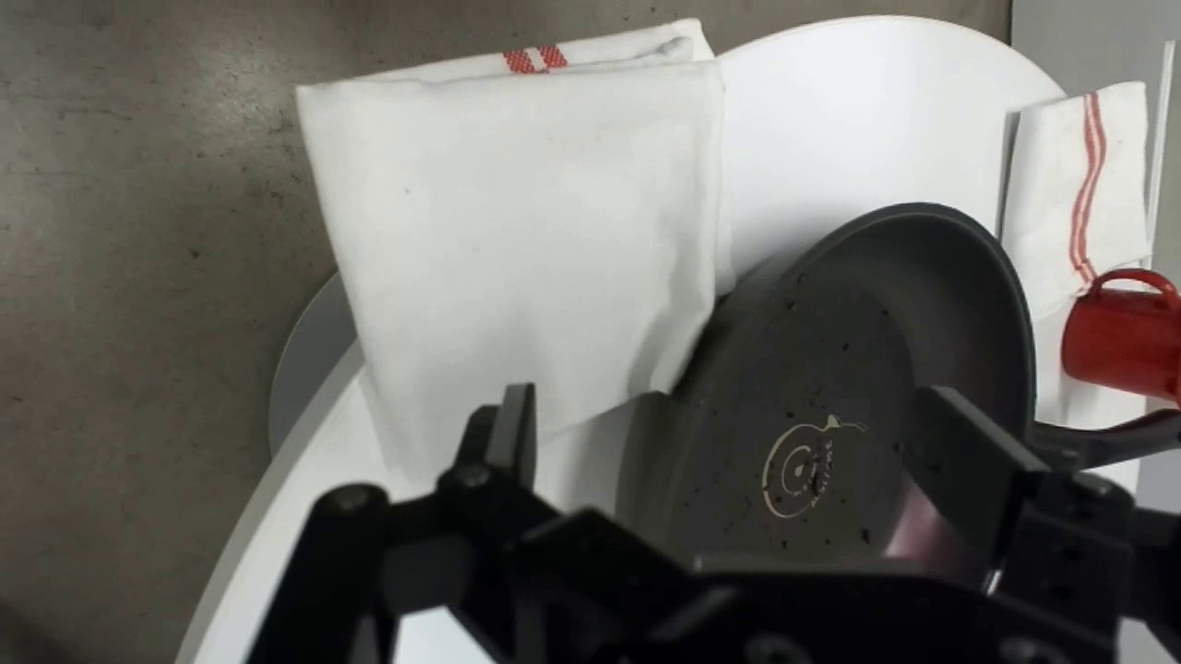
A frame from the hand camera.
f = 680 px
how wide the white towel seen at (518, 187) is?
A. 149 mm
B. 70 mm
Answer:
A
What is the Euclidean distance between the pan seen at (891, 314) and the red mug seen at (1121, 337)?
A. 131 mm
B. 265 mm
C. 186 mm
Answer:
B
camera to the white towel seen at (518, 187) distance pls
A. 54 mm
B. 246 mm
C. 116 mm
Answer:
B
